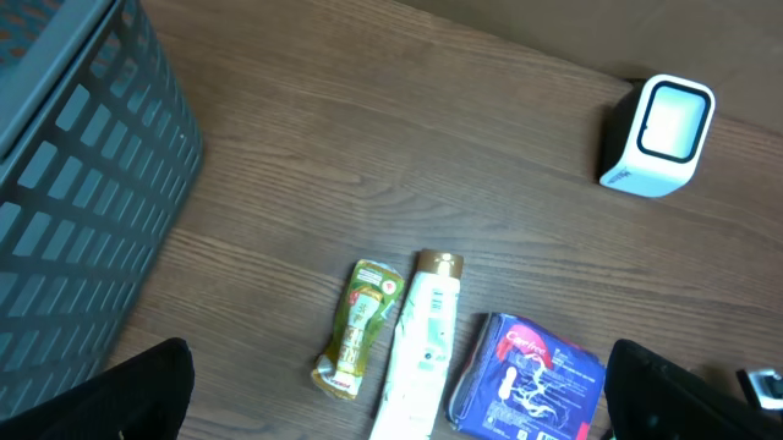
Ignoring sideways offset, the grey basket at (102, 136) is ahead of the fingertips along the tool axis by 17.9cm.
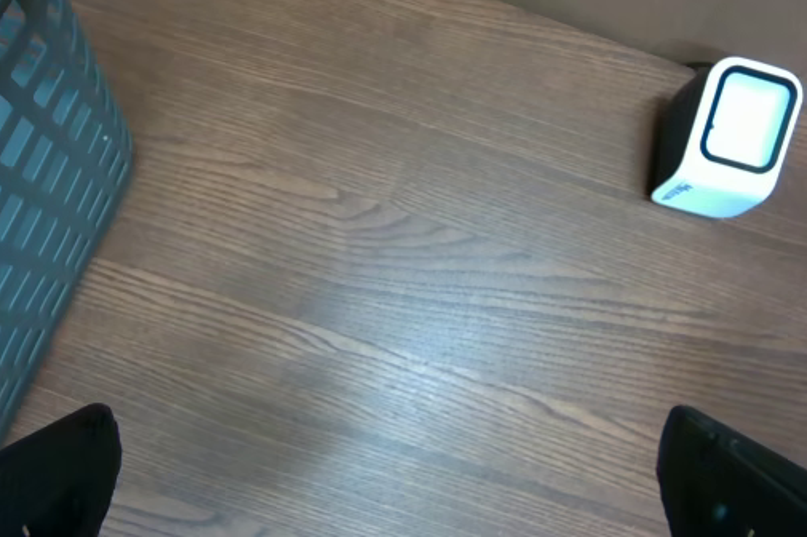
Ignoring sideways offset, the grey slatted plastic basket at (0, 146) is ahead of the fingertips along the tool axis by 17.8cm.
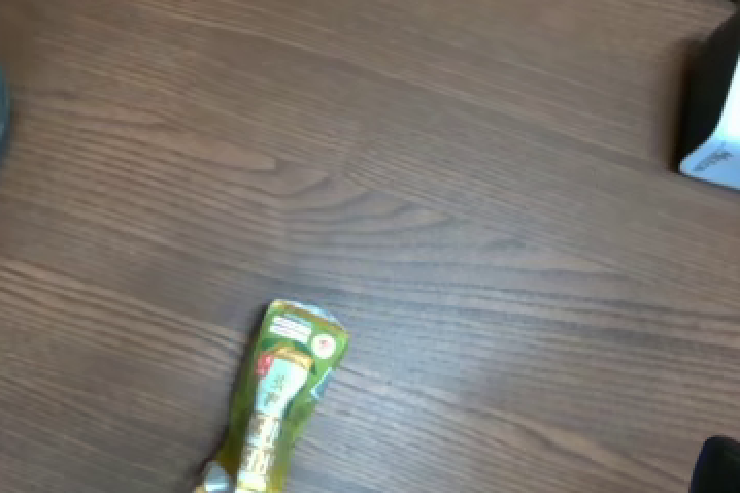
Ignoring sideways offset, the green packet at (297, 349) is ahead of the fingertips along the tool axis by 25.7cm.
